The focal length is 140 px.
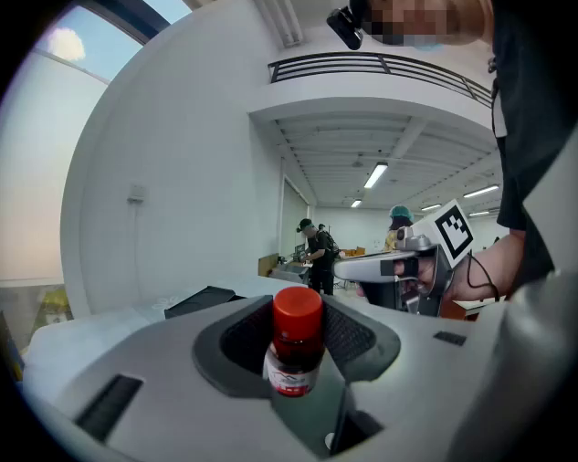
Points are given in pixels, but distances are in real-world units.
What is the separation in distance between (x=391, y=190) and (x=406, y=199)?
1.112 metres

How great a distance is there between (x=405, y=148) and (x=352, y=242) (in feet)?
12.269

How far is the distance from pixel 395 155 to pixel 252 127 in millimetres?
2327

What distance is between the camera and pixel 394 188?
344.0 cm

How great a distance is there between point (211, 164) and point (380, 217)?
542.6 cm

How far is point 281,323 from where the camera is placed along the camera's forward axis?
0.291 feet

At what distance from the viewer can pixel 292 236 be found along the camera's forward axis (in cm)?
377.1

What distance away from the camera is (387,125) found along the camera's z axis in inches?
53.64

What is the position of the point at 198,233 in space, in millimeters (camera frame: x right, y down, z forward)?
(-650, 18, 893)

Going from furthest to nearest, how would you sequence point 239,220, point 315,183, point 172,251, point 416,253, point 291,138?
point 315,183 > point 291,138 > point 239,220 > point 172,251 > point 416,253

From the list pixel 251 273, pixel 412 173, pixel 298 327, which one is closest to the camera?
pixel 298 327

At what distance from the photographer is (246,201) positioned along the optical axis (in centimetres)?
142.6

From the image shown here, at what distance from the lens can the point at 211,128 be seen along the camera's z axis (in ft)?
2.817

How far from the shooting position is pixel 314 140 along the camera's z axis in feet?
6.652

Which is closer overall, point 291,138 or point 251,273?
point 251,273

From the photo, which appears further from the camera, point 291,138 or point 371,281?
point 291,138

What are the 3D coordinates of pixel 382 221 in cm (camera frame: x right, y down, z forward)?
(348.5, -35.3, 456.3)

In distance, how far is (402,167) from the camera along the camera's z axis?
231.8cm

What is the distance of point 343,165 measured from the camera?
2.760 meters

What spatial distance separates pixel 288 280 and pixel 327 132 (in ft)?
7.517

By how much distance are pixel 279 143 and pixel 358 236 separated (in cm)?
421.9

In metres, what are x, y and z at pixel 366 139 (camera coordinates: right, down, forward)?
(1.233, -1.467, 1.773)

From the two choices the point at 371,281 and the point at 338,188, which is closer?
the point at 371,281
